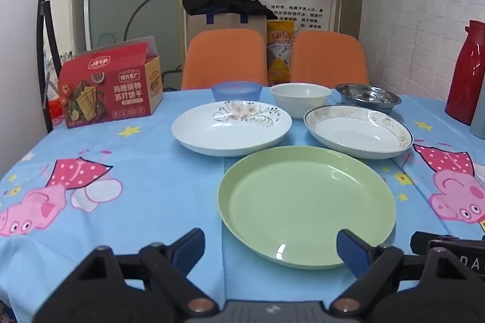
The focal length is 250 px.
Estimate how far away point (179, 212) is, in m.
0.24
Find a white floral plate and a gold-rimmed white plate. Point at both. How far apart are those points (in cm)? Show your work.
White floral plate: at (231, 129), depth ≈ 40.0 cm
Gold-rimmed white plate: at (358, 131), depth ≈ 40.9 cm
Gap across the image ≈ 21.6 cm
Depth gap = 40.9 - 40.0 = 0.9 cm
Total distance = sqrt(gap across the image^2 + depth gap^2) = sqrt(21.6^2 + 0.9^2) = 21.6 cm
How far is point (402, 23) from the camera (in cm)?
88.0
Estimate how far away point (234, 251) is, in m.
0.20
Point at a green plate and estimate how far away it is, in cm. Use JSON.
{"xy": [308, 206], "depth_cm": 25.7}
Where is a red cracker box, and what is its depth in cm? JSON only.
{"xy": [110, 83], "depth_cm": 39.7}
